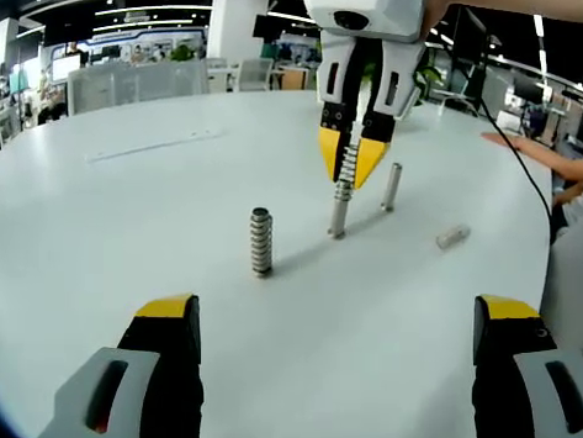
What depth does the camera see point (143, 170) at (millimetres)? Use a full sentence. The range from the camera to point (143, 170) is 345 mm.
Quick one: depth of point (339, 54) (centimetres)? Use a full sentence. In camera coordinates, point (339, 54) has a depth of 17.2 cm.
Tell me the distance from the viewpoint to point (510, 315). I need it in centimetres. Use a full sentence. Relative to the camera, point (510, 315) sits at a depth of 6.9 cm.
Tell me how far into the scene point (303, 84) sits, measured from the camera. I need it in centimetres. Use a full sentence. Looking through the camera, point (303, 84) is about 413.9 cm away.
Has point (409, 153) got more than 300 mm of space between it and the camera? Yep.
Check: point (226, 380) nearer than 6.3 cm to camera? Nope.
